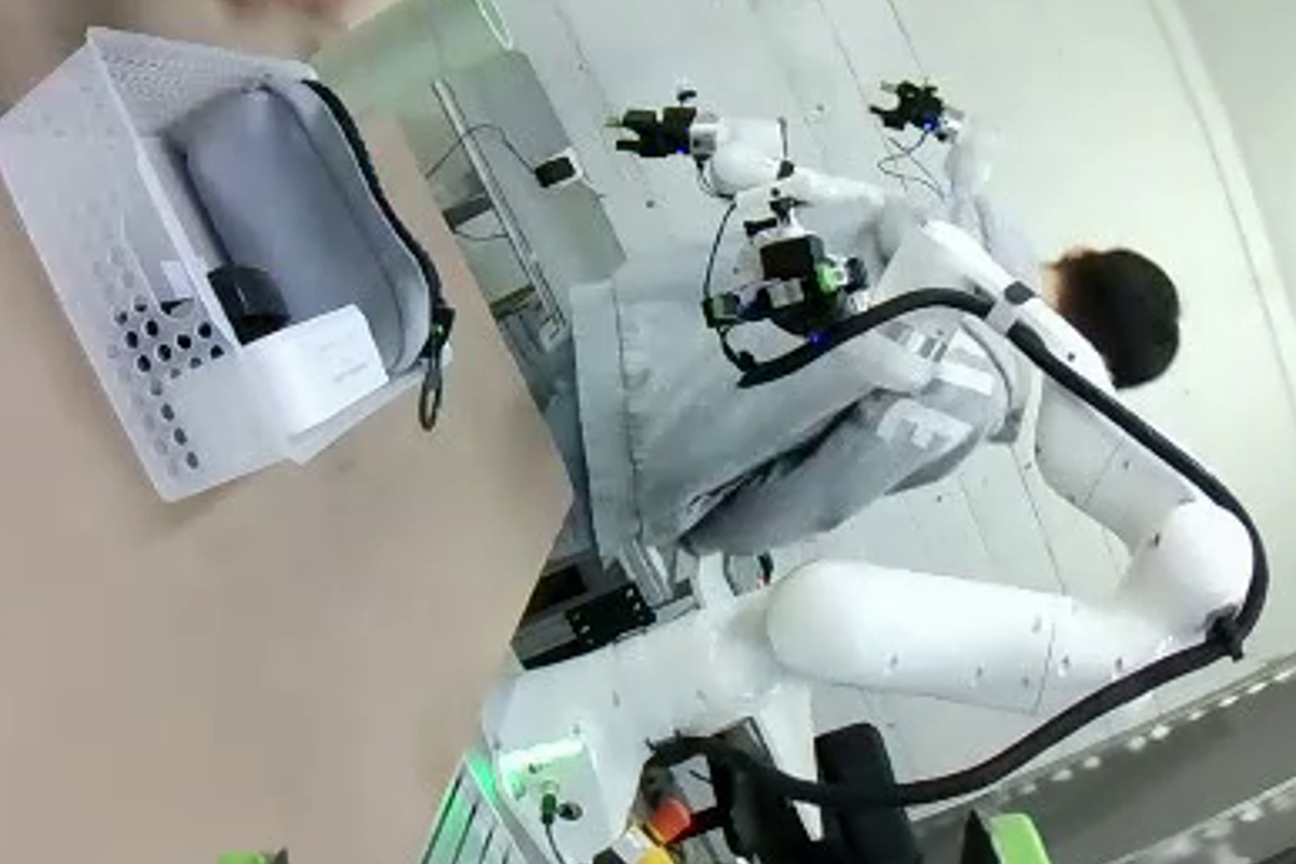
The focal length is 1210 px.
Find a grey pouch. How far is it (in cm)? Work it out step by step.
Pixel: (272, 155)
Opposite edges: (272, 289), (398, 219)
Span in pixels = sqrt((398 - 272)**2 + (289 - 219)**2) = 144 px
True span ~ 8.4 cm
Distance from the camera = focal length * true span / span in pixels = 1210 * 8.4 / 144 = 70.6 cm
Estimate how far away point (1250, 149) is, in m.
2.493
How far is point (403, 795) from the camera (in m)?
0.630
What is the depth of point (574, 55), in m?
3.000
